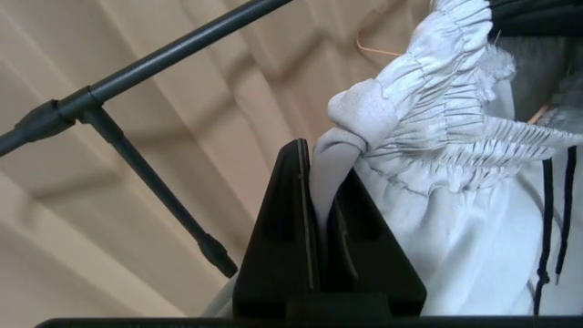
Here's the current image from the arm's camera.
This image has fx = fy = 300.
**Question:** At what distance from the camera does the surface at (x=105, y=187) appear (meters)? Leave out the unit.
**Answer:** 0.599

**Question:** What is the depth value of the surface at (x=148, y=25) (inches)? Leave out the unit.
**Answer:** 20.0

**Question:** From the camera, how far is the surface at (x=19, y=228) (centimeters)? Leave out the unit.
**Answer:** 57.1

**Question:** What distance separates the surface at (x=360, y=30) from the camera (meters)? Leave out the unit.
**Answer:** 0.631

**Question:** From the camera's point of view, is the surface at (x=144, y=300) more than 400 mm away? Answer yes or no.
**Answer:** yes

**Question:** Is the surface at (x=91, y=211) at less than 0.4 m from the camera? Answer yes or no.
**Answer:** no

